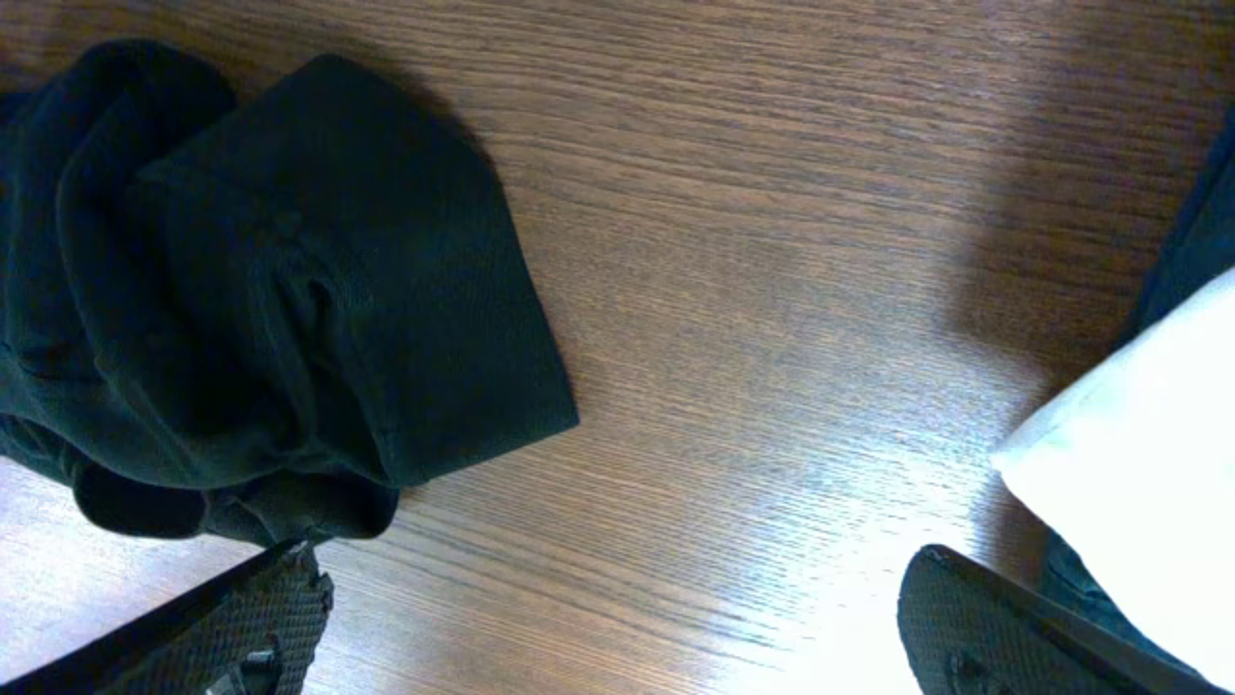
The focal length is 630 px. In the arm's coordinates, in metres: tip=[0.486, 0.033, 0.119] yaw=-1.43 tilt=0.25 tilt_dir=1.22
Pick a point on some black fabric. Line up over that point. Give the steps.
Black fabric: at (280, 354)
Going straight down, the gripper lands at: (694, 337)
Error right in the image ≈ -0.124 m
Error up in the image ≈ -0.001 m
Image right, in the arm's axes = (cos(yaw), sin(yaw)) = (cos(-1.43), sin(-1.43)) = (0.140, -0.990)
Image up, in the arm's axes = (-sin(yaw), cos(yaw)) = (0.990, 0.140)
Move = error right · image right + error up · image up = -0.124 · (0.140, -0.990) + (-0.001) · (0.990, 0.140) = (-0.018, 0.123) m
Goal = tip + move = (0.486, 0.033) + (-0.018, 0.123) = (0.468, 0.156) m
Distance to move = √((-0.018)² + 0.123²) = 0.124 m
Already lined up (within 0.02 m)? 0.124 ≥ 0.02, so no
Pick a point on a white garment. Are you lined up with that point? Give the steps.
White garment: at (1116, 462)
Going straight down, the gripper lands at: (694, 337)
Error right in the image ≈ 0.103 m
Error up in the image ≈ -0.008 m
Image right, in the arm's axes = (cos(yaw), sin(yaw)) = (cos(-1.43), sin(-1.43)) = (0.140, -0.990)
Image up, in the arm's axes = (-sin(yaw), cos(yaw)) = (0.990, 0.140)
Move = error right · image right + error up · image up = 0.103 · (0.140, -0.990) + (-0.008) · (0.990, 0.140) = (0.007, -0.103) m
Goal = tip + move = (0.486, 0.033) + (0.007, -0.103) = (0.493, -0.070) m
Distance to move = √(0.007² + (-0.103)²) = 0.103 m
Lined up (within 0.02 m)? 0.103 ≥ 0.02, so no
